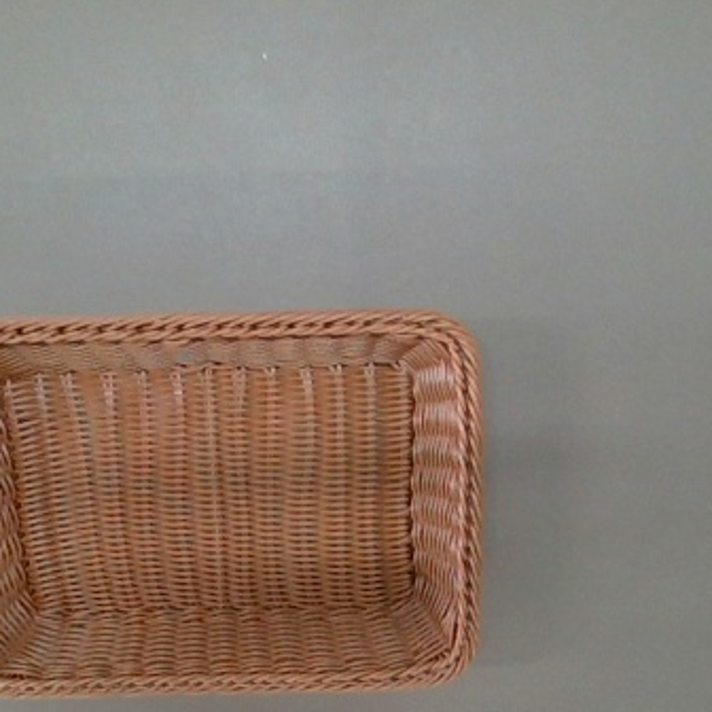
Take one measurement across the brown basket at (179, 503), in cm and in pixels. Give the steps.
Physical size: about 23.9 cm
Edge pixels: (193, 317), (200, 692)
Apparent size = sqrt((200 - 193)^2 + (692 - 317)^2) = 375 px
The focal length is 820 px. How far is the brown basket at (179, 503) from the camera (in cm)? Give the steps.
Distance = focal length * physical size / apparent size = 820 * 23.9 / 375 = 52.3 cm
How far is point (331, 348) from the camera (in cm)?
51.5
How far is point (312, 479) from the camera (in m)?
0.56
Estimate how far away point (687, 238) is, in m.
0.53
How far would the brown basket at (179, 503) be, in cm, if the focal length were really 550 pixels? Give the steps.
Distance = focal length * physical size / apparent size = 550 * 23.9 / 375 = 35.1 cm
